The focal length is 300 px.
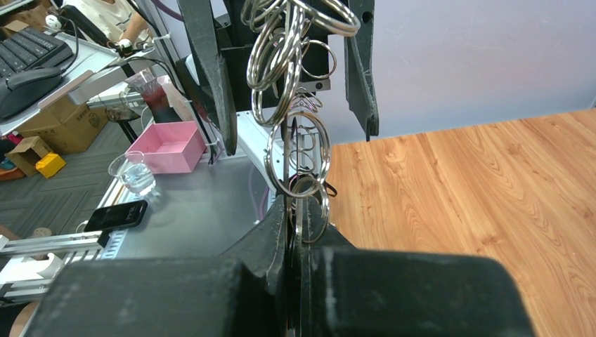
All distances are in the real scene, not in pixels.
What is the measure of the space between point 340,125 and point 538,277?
520 millimetres

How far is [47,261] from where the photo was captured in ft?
2.172

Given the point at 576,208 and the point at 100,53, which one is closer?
the point at 100,53

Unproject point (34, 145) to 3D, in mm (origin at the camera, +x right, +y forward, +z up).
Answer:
(-2110, 2413, 171)

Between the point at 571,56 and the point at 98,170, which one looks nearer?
the point at 571,56

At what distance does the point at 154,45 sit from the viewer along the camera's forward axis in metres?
0.653

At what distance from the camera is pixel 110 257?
656mm

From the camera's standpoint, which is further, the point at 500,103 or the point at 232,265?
the point at 500,103

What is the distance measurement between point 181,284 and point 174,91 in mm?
922

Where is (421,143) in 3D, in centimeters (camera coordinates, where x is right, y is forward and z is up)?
(31.2, 74.2, 5.7)

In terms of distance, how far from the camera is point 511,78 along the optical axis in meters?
0.722

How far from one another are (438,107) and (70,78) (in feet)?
2.541

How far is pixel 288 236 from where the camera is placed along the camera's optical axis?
9.6 centimetres

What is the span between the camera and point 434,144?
0.731m

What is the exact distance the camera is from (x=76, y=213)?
204.3cm

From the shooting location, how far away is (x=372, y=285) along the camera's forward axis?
3.2cm

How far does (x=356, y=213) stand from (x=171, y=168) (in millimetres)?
504
